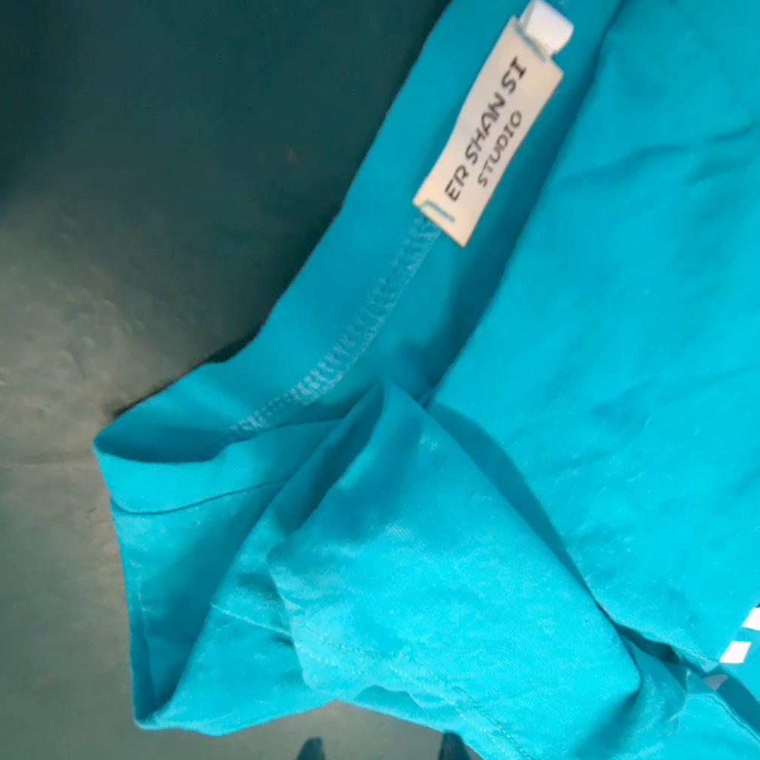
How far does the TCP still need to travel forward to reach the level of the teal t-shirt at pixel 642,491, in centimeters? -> 6.7 centimeters
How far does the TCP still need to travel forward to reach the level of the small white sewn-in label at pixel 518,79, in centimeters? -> 6.7 centimeters
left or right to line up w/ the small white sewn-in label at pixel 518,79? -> right
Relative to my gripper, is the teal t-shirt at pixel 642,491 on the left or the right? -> right
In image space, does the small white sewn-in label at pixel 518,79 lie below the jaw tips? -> no
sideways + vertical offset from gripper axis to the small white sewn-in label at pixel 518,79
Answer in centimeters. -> right by 3.0 centimeters / up by 10.4 centimeters
